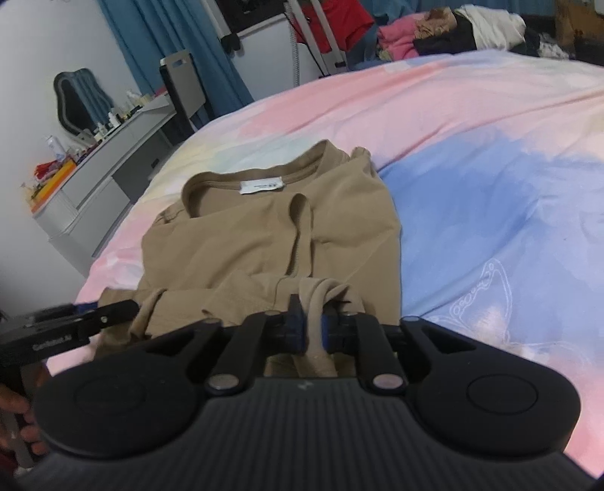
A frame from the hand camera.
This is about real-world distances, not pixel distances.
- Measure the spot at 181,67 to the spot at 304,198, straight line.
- 56.7 in
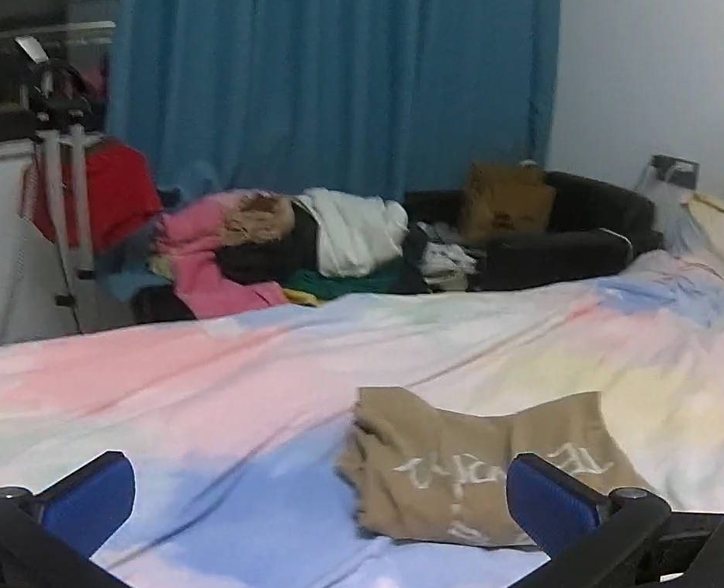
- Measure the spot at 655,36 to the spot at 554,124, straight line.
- 27.0 in
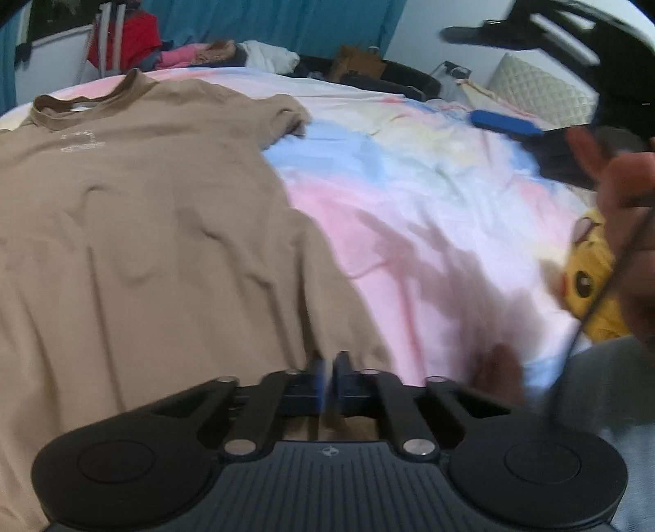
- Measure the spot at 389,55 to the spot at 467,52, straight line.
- 28.3 in
